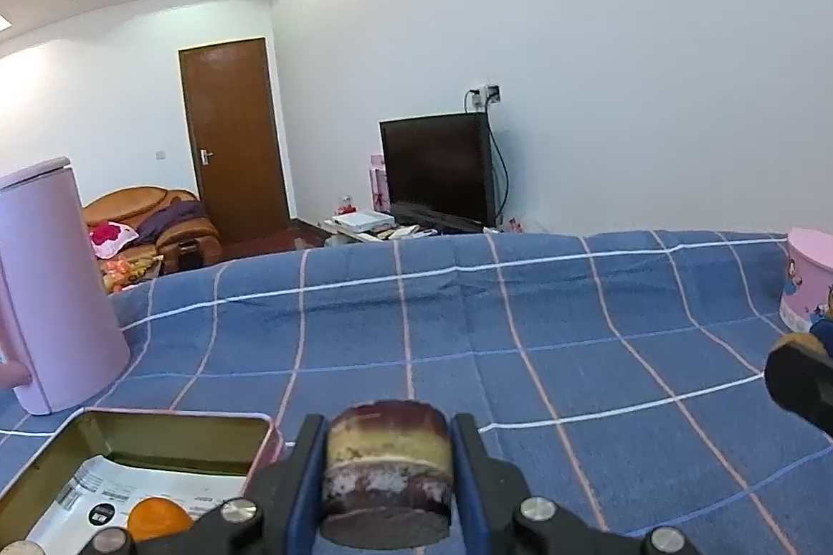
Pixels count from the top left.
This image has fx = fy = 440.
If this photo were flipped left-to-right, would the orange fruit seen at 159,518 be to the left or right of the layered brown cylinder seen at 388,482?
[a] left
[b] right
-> [b]
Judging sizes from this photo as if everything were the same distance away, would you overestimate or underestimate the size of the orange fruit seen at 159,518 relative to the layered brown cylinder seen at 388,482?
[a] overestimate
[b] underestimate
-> [b]
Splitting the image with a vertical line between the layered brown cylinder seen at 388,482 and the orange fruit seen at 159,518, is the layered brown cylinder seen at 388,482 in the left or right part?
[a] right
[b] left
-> [a]
